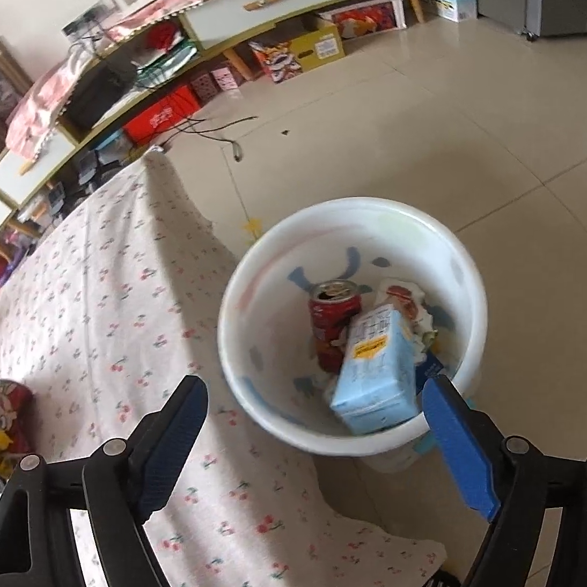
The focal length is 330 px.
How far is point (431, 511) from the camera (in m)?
0.385
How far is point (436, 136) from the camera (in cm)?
67.8
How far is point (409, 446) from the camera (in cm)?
32.9
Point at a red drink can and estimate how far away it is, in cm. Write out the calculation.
Location: (336, 300)
Opposite edges: (335, 279), (335, 373)
Size in pixels = 373 − 279 = 94 px
Real size ≈ 9.6 cm
Distance from the camera = focal length × real size ÷ size in pixels = 330 × 9.6 ÷ 94 = 33.7 cm
